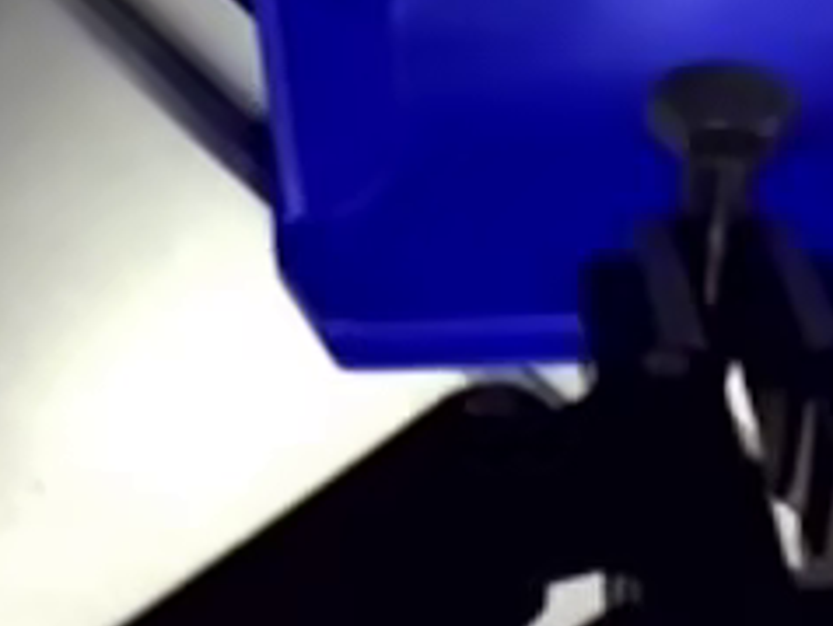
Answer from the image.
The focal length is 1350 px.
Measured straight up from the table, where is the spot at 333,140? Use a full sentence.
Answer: The spot at 333,140 is 2.2 centimetres above the table.
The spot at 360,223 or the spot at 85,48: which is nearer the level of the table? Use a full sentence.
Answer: The one that's lower is the spot at 85,48.
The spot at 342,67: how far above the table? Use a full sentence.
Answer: Measured up from the table, the spot at 342,67 is at 1.5 centimetres.
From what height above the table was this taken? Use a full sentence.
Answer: The lens's height over the table is 27.6 centimetres.
